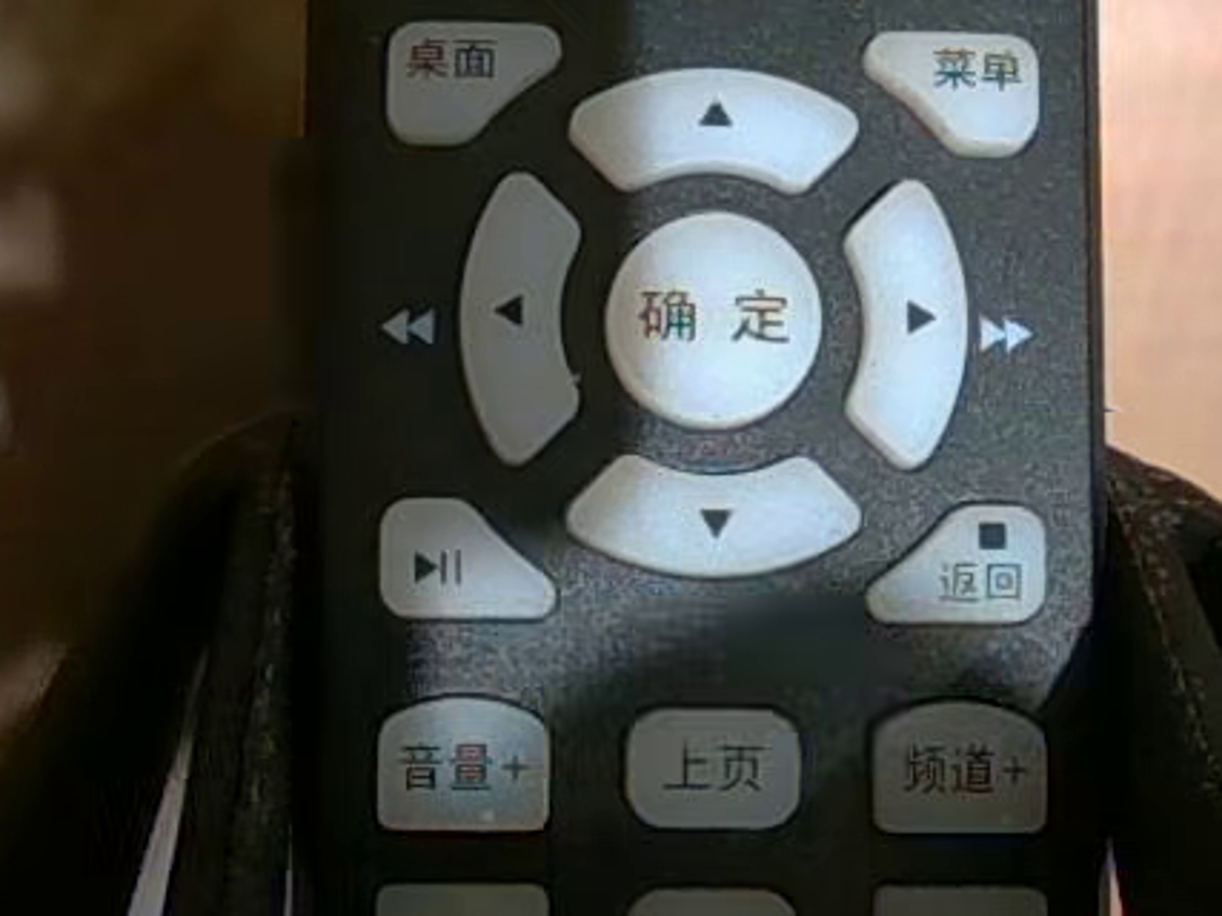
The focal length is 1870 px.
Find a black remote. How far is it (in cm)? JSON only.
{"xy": [702, 831], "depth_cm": 8.9}
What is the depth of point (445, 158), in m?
0.09
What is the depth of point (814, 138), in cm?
9.2
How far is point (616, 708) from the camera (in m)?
0.09
